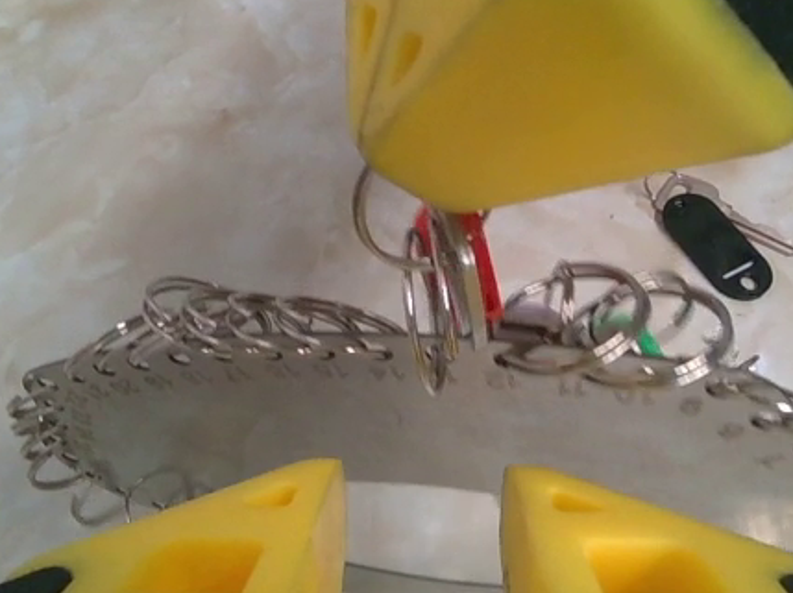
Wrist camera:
<question>With one ping from a sonar on the camera, would it pick up the echo off the red key at pixel 455,255 after the one off the black key at pixel 714,246?</question>
<answer>no</answer>
<question>If the camera's view of one object were obstructed by the other after lining them up, which would be getting obstructed, the red key at pixel 455,255 or the black key at pixel 714,246?</question>
<answer>the black key</answer>
<question>A person stands opposite the camera, facing it. Is 'reach right from the red key at pixel 455,255' the right advice for getting the black key at pixel 714,246?</question>
<answer>no</answer>
<question>If the black key at pixel 714,246 were pushed a little toward the right edge of the frame, would it get farther from the centre?</question>
<answer>yes</answer>
